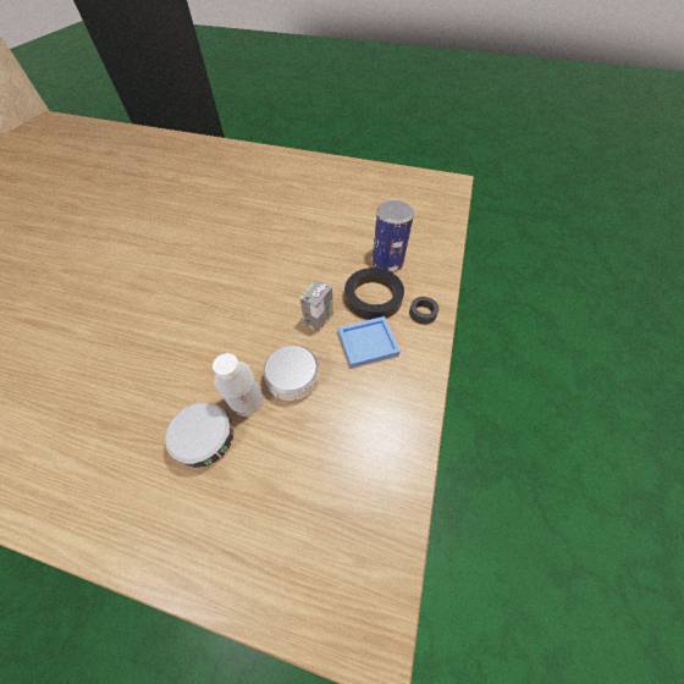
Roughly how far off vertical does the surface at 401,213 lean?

around 89 deg

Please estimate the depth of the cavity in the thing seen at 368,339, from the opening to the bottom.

around 0.8 centimeters

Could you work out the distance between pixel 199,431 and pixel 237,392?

around 8.1 centimeters

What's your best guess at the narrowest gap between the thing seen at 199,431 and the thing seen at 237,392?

around 1.0 centimeters

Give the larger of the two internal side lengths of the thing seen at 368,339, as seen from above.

around 7.3 centimeters

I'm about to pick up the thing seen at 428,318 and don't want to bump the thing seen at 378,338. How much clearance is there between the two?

around 5.1 centimeters

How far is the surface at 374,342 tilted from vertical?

around 90 deg

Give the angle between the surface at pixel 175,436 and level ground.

around 0 deg

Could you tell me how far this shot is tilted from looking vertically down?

around 34 deg

